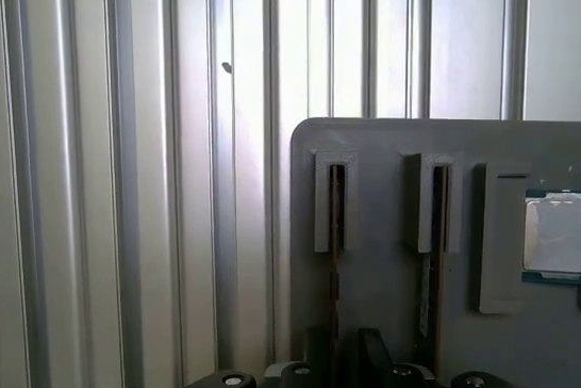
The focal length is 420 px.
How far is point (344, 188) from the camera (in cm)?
15.0
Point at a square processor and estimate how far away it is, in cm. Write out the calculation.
Location: (570, 224)
Edge pixels: (569, 282), (573, 190)
Apparent size = √((573 − 569)² + (282 − 190)²) = 92 px
True size ≈ 3.6 cm
Distance = focal length × true size / apparent size = 420 × 3.6 / 92 = 16.4 cm
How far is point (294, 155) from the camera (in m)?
0.17
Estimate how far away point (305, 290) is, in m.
0.17
